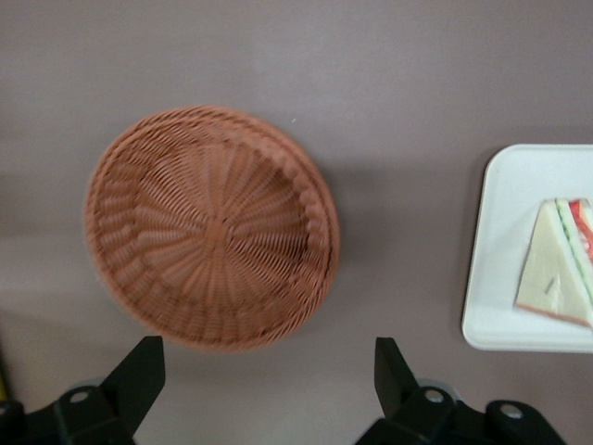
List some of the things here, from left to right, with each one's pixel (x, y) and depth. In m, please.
brown wicker basket: [210, 226], 0.450 m
white plate: [519, 178], 0.415 m
sandwich: [556, 282], 0.448 m

